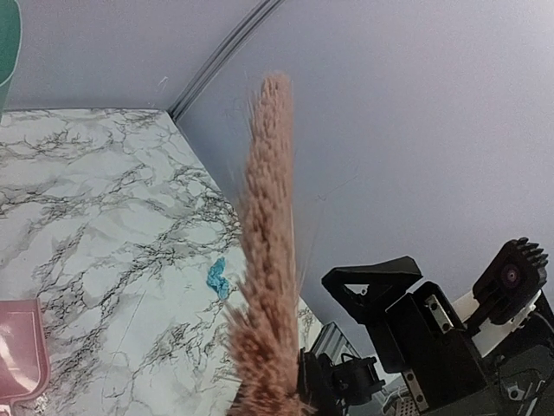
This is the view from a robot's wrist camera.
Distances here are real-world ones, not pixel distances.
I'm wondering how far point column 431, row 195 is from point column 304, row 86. 37.1 centimeters
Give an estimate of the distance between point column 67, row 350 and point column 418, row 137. 69.6 centimeters
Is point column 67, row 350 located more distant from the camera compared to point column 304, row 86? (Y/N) N
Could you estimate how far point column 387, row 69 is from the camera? 54.0 centimeters
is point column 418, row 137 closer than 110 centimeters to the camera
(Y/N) Y
